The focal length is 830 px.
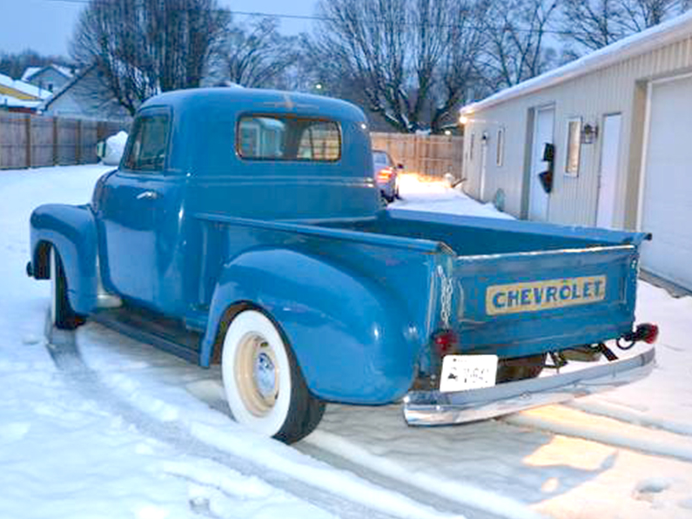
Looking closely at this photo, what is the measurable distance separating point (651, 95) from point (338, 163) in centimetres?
659

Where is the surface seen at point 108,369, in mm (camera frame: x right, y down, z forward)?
(-1661, 770, 5768)

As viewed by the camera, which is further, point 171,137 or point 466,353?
point 171,137

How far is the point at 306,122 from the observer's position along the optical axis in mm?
6153

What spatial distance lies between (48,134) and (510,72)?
38.3m

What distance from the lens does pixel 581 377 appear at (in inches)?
169

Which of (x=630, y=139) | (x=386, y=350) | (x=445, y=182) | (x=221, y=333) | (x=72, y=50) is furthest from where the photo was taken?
(x=72, y=50)

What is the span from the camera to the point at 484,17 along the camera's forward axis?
54.3 m

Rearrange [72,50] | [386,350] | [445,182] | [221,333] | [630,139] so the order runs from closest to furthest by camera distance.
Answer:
[386,350], [221,333], [630,139], [445,182], [72,50]

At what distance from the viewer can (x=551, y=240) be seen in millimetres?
5083

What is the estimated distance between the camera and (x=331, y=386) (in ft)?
13.0

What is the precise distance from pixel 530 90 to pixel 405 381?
50.1 ft

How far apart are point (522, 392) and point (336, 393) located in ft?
2.97

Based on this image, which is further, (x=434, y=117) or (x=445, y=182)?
(x=434, y=117)

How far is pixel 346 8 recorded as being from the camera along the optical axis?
53517 mm

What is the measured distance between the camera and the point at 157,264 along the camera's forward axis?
546 centimetres

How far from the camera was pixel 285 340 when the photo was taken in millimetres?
4320

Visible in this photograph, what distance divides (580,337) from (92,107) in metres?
54.9

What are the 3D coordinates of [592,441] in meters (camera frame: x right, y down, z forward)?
(1.42, 1.05, 4.75)

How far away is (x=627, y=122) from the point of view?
38.2ft

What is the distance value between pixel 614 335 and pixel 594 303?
273 millimetres

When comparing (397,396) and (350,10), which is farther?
(350,10)

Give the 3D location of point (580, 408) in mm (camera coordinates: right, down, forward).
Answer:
(1501, 957, 5293)
